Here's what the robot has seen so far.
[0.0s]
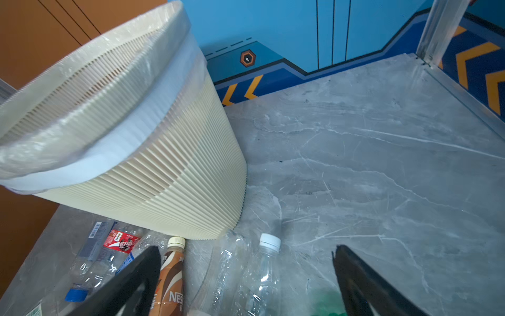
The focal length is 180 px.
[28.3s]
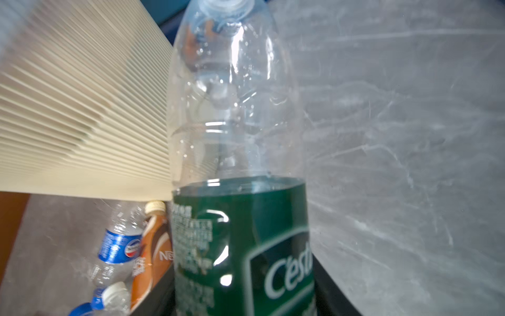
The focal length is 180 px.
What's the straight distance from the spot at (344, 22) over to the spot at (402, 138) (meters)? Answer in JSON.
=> {"value_m": 0.235}
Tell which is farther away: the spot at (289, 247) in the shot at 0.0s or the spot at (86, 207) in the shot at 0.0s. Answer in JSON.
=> {"value": "spot at (289, 247) in the shot at 0.0s"}
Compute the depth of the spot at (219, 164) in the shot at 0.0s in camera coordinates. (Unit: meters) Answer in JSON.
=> {"value_m": 0.271}
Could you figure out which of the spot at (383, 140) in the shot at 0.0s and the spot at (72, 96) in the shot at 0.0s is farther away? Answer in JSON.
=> {"value": "spot at (383, 140) in the shot at 0.0s"}
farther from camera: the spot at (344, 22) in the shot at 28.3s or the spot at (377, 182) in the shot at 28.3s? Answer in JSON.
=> {"value": "spot at (344, 22) in the shot at 28.3s"}
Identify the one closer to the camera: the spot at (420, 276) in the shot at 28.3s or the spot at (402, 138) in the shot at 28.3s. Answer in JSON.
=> {"value": "spot at (420, 276) in the shot at 28.3s"}
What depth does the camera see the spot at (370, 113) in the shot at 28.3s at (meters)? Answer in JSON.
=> {"value_m": 0.260}
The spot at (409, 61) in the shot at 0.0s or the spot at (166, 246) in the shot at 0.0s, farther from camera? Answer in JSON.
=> {"value": "spot at (409, 61) in the shot at 0.0s"}
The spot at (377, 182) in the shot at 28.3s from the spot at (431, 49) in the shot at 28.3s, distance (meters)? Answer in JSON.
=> {"value_m": 0.208}
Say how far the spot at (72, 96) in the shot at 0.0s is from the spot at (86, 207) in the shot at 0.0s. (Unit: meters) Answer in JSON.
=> {"value_m": 0.196}
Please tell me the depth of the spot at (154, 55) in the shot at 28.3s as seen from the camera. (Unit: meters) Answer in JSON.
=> {"value_m": 0.205}
